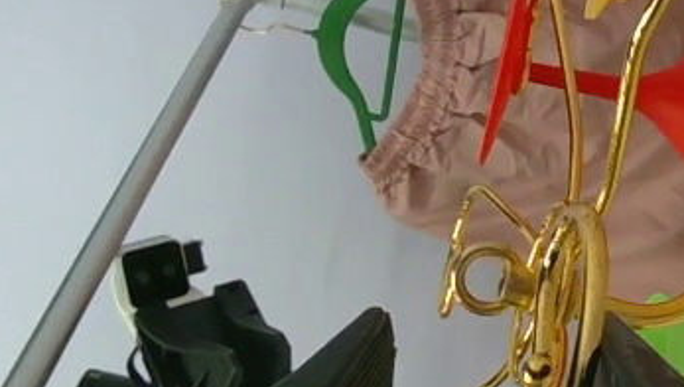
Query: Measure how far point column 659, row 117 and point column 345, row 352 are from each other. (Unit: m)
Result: About 0.225 m.
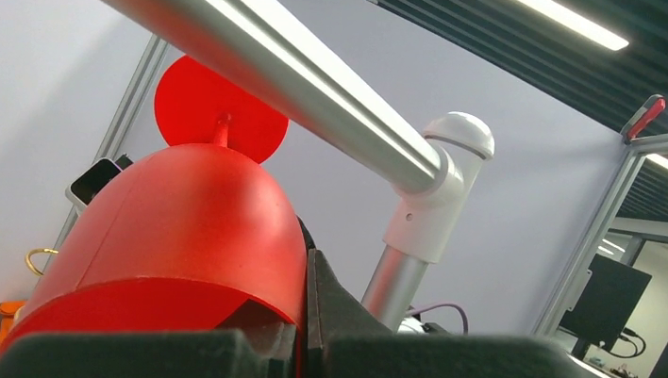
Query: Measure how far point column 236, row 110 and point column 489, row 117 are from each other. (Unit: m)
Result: About 0.807 m.
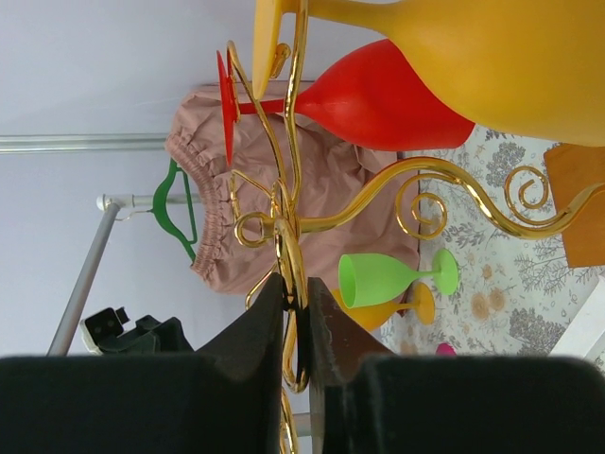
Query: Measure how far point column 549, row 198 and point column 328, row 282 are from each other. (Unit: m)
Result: About 0.482 m.
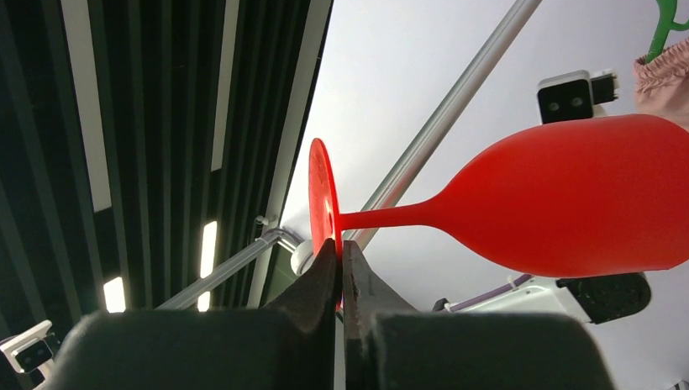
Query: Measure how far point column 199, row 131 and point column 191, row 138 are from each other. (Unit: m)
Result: About 0.059 m.
